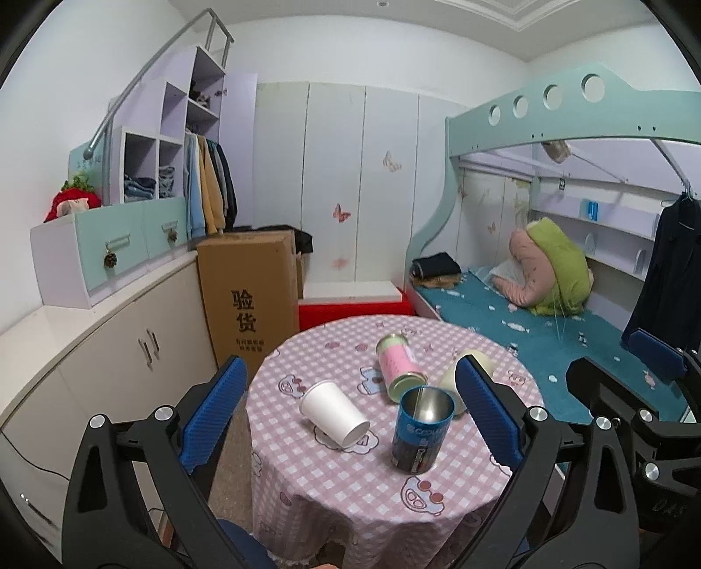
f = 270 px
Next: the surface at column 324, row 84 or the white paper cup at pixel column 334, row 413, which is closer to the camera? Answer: The white paper cup at pixel column 334, row 413.
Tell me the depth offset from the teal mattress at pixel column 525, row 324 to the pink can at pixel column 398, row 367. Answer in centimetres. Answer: -82.3 cm.
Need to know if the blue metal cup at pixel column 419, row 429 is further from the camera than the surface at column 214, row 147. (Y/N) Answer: N.
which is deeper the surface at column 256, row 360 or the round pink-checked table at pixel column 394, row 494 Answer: The surface at column 256, row 360.
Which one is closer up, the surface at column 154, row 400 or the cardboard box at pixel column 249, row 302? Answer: The surface at column 154, row 400.
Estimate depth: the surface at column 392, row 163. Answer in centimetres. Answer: 172.5 cm.
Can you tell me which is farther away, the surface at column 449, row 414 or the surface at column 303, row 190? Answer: The surface at column 303, row 190.
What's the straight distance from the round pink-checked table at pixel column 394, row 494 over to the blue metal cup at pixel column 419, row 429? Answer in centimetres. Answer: 10.5 cm.
